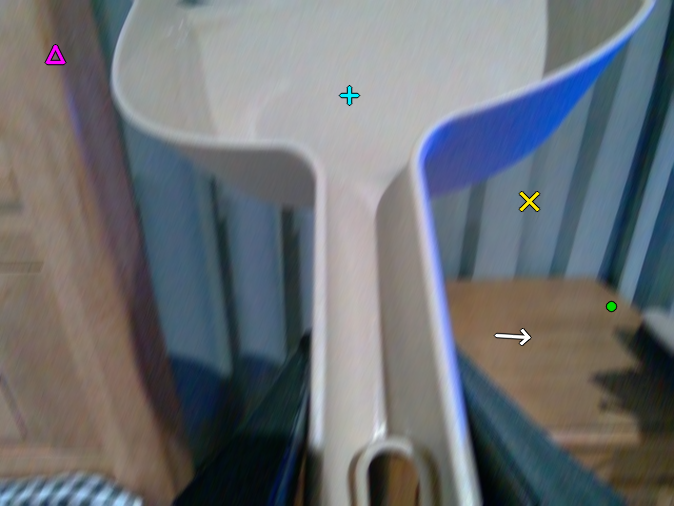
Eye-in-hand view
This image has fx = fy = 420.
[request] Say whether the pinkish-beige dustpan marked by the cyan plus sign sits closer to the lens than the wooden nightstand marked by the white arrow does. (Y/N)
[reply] Y
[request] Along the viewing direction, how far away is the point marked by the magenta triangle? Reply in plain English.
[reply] 29.2 cm from the camera.
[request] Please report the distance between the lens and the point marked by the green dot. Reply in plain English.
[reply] 76.1 cm.
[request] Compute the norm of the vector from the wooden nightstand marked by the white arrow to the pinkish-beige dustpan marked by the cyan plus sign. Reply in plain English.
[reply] Roughly 60.7 cm.
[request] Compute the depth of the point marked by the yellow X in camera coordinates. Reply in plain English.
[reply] The camera is 81.8 cm from the point marked by the yellow X.
